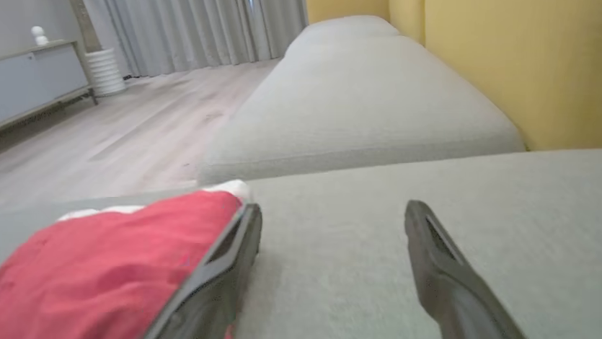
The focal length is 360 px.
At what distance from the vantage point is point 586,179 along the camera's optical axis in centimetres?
31.2

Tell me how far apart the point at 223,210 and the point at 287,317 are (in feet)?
0.27

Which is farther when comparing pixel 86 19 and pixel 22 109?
pixel 86 19

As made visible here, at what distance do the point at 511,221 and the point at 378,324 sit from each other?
14.8 centimetres

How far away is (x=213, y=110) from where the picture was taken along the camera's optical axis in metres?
2.18

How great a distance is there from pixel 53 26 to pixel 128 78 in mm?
914

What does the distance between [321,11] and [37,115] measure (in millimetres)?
2302

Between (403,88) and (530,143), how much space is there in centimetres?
26.3

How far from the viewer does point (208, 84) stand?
294.7 centimetres

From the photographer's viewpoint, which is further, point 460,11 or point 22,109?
point 22,109

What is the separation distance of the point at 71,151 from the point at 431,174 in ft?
6.76

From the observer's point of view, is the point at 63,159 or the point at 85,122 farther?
the point at 85,122

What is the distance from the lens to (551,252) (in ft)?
0.76

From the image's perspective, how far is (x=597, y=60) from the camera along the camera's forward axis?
0.43 m

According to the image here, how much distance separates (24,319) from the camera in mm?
205

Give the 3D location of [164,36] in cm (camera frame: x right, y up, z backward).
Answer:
(-133.1, 129.7, -363.3)

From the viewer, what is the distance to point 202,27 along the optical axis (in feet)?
11.66

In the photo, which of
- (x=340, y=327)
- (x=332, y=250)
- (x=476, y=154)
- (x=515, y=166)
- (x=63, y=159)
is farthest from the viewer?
(x=63, y=159)

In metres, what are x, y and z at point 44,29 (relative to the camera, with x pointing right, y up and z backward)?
(-1.958, 1.065, -2.864)

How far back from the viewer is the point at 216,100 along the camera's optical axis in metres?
2.41

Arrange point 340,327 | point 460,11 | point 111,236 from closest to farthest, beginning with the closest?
point 340,327 < point 111,236 < point 460,11

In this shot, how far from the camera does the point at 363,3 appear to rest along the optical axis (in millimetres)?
2490

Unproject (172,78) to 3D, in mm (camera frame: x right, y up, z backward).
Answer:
(-1167, 825, -3390)
